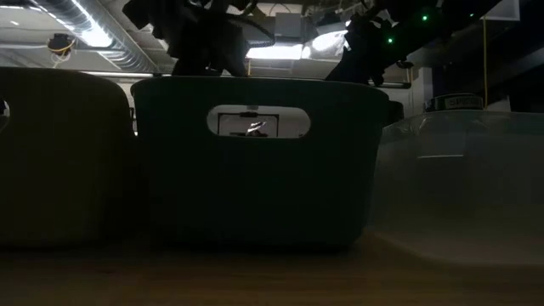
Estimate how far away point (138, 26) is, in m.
0.392
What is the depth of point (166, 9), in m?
0.330
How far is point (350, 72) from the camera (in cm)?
49.0
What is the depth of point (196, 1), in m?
0.393
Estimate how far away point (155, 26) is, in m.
0.345
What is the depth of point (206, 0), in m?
0.379
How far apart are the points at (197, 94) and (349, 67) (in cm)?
27.5
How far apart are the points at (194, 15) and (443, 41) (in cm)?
40.3
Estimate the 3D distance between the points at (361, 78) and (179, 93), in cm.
35.6
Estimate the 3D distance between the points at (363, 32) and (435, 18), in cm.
11.2
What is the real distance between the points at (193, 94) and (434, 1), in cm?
42.1
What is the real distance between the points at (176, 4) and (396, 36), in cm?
35.1
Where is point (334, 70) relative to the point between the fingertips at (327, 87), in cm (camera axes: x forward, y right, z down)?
-4.1, 0.4, -2.0
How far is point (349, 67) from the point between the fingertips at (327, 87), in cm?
6.6
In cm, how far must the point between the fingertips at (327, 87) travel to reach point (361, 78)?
6.8
